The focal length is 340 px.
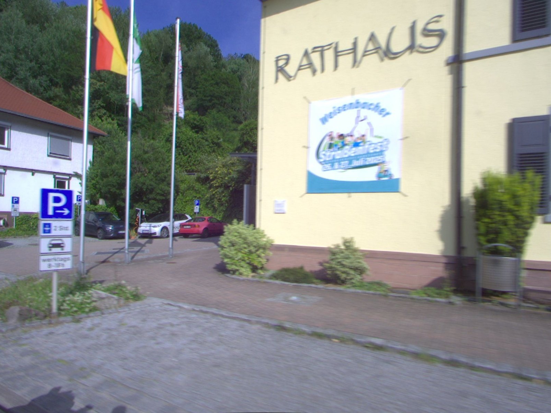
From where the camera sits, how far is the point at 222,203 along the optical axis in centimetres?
2476

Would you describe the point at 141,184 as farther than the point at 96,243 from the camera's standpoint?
Yes

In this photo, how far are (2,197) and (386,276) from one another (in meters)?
23.9

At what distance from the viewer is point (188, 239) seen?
20.1m

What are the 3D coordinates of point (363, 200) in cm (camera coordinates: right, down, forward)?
(183, -13, 717)

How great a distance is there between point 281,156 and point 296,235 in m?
1.84

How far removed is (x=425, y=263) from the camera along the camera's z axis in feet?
21.2

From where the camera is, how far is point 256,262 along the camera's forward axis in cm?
762

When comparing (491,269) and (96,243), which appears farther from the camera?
(96,243)

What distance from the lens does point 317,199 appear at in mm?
7641

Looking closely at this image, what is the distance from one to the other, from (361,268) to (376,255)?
0.64 m

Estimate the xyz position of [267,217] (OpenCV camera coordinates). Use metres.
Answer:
(-0.22, 0.25, 8.26)

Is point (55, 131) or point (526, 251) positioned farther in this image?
point (55, 131)

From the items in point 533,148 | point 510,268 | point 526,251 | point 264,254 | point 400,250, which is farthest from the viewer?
point 264,254

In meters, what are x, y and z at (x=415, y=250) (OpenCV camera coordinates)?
(2.70, 0.83, 6.63)

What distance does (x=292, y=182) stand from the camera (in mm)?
7973

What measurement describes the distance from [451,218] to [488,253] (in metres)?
0.96

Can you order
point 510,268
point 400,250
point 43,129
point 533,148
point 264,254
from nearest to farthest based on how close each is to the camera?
point 510,268
point 533,148
point 400,250
point 264,254
point 43,129

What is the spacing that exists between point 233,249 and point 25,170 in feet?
69.7

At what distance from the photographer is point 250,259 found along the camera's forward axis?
7.64m

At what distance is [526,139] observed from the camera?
581 cm

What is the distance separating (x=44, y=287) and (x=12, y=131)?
20295mm

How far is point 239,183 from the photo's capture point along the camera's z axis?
23437 millimetres
